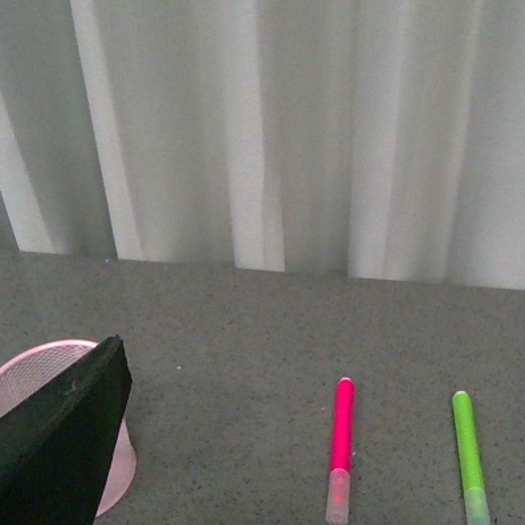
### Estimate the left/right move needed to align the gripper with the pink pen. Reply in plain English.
Centering the tool tip on the pink pen calls for a sideways translation of 1.4 inches to the right.

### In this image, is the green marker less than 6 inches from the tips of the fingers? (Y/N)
N.

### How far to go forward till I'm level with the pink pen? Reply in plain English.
In the gripper's forward direction, the gap from the tips to the pink pen measures 9.7 inches.

